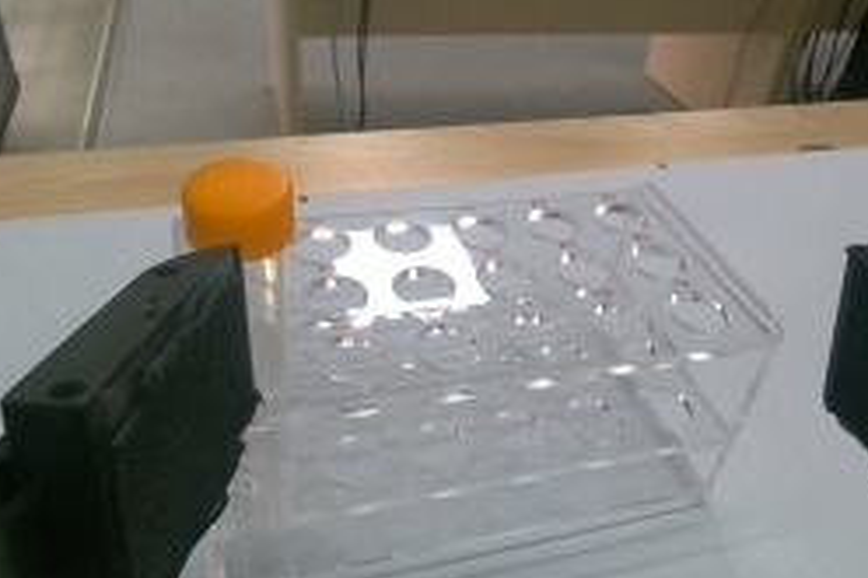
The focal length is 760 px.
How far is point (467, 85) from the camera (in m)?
2.19
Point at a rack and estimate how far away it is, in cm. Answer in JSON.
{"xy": [491, 366], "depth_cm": 18.9}
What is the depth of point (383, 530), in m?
0.22
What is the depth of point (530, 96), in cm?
216.8
